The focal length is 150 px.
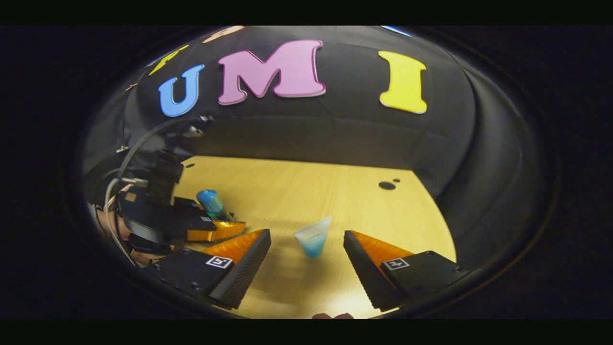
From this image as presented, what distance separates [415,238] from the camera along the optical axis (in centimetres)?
22.1

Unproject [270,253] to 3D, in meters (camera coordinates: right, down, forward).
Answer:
(-0.063, 0.137, 0.218)

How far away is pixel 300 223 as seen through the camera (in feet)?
0.941

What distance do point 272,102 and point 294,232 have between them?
17.28 inches

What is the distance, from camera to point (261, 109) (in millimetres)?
413

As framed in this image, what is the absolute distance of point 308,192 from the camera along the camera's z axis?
374 millimetres

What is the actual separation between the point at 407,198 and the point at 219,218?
1.530ft

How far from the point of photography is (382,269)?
0.066 meters

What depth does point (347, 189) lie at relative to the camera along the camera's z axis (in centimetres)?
38.7

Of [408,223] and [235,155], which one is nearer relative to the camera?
[408,223]

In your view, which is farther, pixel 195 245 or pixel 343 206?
pixel 343 206

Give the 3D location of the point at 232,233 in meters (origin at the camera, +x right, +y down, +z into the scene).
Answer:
(-0.125, 0.093, 0.205)

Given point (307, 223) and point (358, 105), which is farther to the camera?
point (358, 105)

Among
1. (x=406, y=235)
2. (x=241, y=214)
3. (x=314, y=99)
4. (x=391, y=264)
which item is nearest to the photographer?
(x=391, y=264)

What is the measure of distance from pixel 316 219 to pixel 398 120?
1.444 ft

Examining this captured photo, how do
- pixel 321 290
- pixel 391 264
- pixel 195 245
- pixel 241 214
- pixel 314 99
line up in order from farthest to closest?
pixel 314 99, pixel 241 214, pixel 195 245, pixel 321 290, pixel 391 264

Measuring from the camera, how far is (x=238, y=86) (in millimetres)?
335

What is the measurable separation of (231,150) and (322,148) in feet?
1.324

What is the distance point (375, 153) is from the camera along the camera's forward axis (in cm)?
48.4

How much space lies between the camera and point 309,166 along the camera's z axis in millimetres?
505

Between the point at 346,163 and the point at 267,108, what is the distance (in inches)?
14.64

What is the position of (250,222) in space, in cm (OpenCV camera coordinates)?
(-12.1, 9.2, 28.3)

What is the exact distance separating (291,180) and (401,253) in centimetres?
37.2
